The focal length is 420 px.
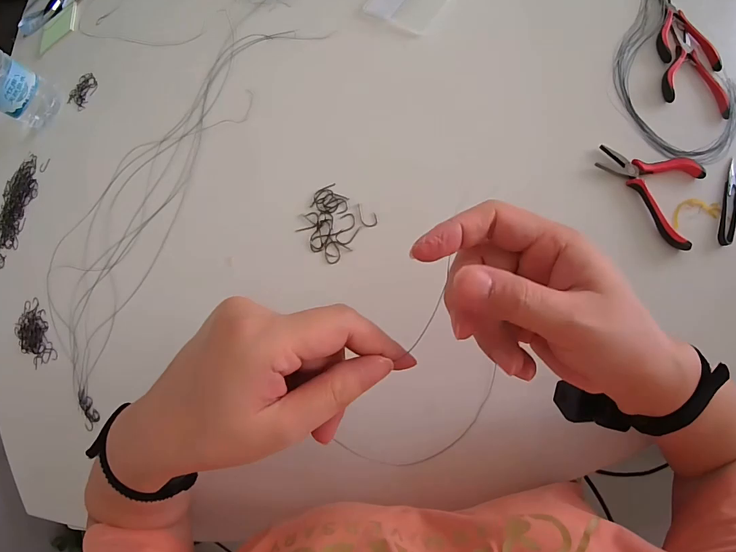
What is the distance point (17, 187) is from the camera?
1.246 ft

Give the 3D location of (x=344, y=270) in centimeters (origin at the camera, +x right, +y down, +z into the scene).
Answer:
(-1.9, -0.5, 33.4)

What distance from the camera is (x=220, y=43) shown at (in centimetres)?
36.2

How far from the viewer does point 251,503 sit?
0.318 metres

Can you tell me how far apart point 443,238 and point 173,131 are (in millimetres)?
313

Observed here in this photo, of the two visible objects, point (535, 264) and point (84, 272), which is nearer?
point (535, 264)

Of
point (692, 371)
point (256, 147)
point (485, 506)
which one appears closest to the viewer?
point (692, 371)

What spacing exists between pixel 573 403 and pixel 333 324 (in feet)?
0.598

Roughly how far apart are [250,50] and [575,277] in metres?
0.359

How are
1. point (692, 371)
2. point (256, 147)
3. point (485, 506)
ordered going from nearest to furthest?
point (692, 371) → point (485, 506) → point (256, 147)

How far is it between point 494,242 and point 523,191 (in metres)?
0.145

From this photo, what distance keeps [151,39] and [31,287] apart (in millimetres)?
324

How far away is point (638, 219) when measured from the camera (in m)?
0.297

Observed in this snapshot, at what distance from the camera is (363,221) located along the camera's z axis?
1.095 ft

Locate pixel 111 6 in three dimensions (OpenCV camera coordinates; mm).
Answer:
(-368, -367, 405)

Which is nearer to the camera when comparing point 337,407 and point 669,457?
point 337,407

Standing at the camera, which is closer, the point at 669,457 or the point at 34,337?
the point at 669,457

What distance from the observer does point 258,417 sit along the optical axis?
0.528 feet

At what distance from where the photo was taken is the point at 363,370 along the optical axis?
18.1 cm

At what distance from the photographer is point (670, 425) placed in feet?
0.664

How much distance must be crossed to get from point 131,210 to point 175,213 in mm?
57

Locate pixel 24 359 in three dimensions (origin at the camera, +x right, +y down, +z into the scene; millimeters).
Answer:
(-405, 110, 356)

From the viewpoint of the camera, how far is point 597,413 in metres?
0.237
